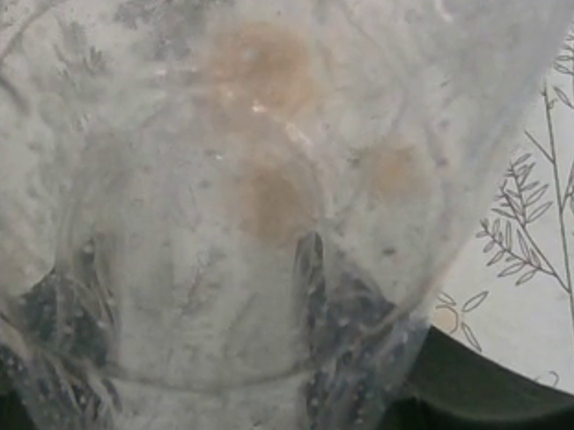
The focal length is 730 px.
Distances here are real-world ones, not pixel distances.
(1) Checking: how far is the spot at [124, 4] from the spot at [285, 122]? Tell me briefly.
Solution: 7.1 cm
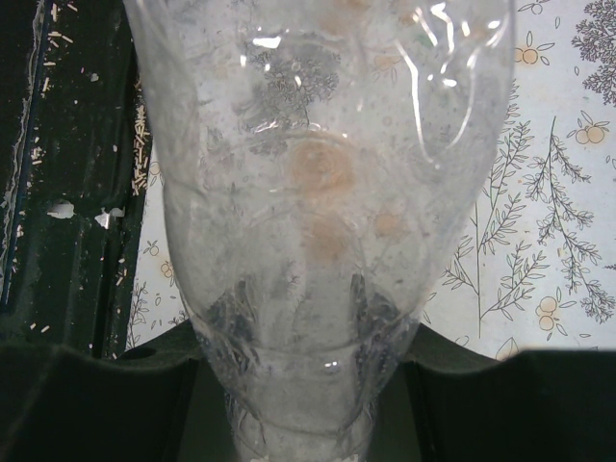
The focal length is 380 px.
(2) Checking: how far is the spot at [348, 47] from the spot at [326, 234]? Tell me briefly.
Solution: 11.9 cm
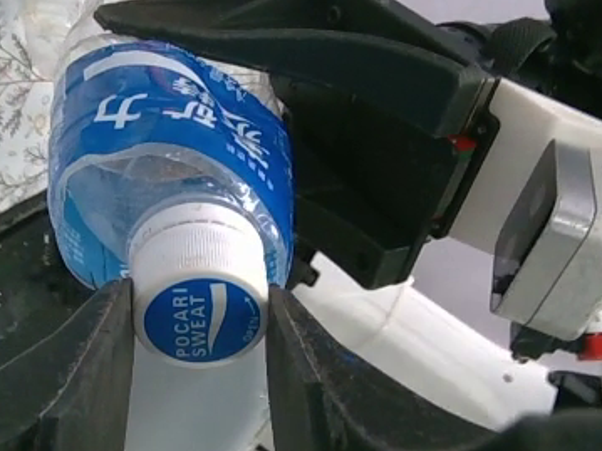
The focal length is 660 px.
(3) Checking: how far is the spot at [34, 384] from the spot at [116, 111]? Tell me briefly.
Solution: 9.4 cm
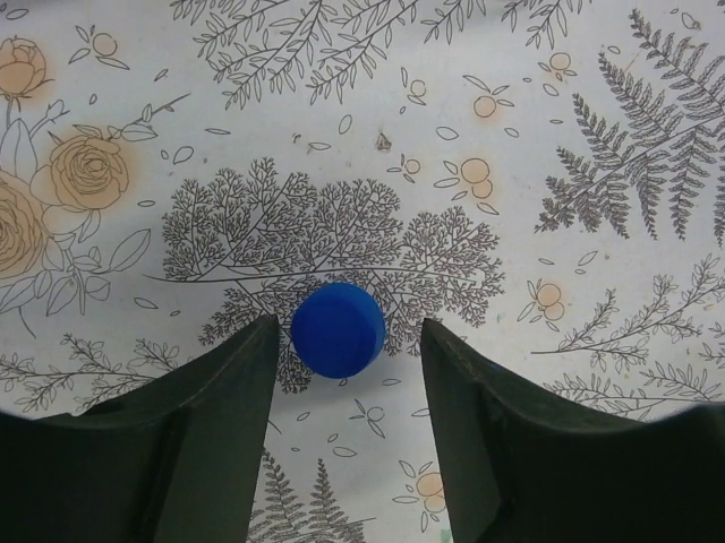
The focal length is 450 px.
(4) Checking: how far is the spot at [78, 354] from the spot at [530, 154]? Tell me briefly.
Solution: 19.0 cm
